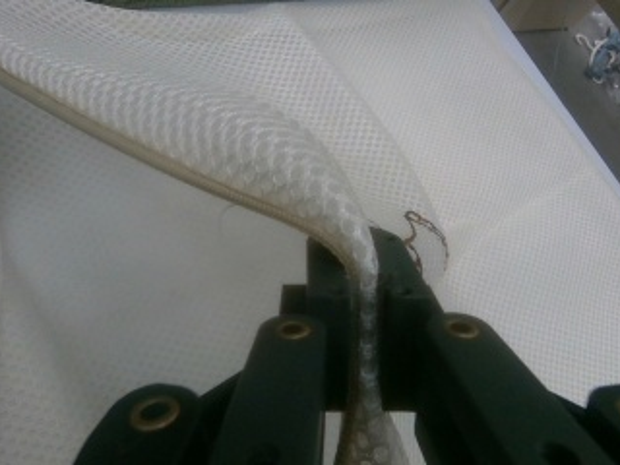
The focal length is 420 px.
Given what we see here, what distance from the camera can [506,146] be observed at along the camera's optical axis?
12.33 inches

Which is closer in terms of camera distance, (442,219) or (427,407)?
(427,407)

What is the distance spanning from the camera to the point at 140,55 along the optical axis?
0.776ft

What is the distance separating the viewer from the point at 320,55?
0.284 metres

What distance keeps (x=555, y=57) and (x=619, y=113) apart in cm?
29.6

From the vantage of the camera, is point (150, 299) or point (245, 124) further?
point (150, 299)

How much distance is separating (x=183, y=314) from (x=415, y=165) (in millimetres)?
173

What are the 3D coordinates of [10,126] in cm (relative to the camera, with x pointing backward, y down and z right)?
(-19.8, -5.0, -14.2)

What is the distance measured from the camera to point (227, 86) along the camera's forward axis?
25.1 centimetres

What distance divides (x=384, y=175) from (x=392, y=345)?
18.3cm

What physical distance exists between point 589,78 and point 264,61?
1637 mm

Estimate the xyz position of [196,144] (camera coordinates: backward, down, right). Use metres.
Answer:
(-0.101, -0.021, -0.027)

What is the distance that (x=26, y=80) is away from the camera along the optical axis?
126 millimetres

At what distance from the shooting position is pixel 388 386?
8.1 centimetres

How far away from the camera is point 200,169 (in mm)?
102

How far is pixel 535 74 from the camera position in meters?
0.362

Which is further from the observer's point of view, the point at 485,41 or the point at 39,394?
the point at 485,41

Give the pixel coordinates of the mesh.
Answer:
(144,291)
